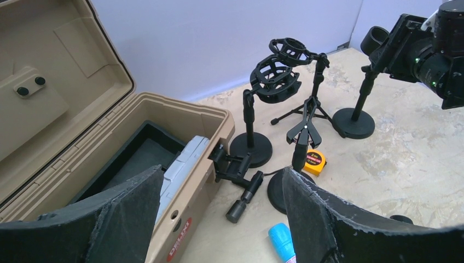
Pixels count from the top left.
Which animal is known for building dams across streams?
Beavers are known for building dams across streams.
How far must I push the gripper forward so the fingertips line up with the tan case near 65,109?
23.1 centimetres
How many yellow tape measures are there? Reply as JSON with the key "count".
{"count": 1}
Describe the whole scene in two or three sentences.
An open tan case with a dark interior sits on the left of a pale, speckled surface. To its right are black stands with round bases, a small tripod, a yellow item and a blue object. A plain light wall is behind them, and dark gripper fingers reach in from the bottom edge.
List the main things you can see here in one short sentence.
There is an open case, several black stands with round bases, a tape measure, a blue object and some black gripper parts.
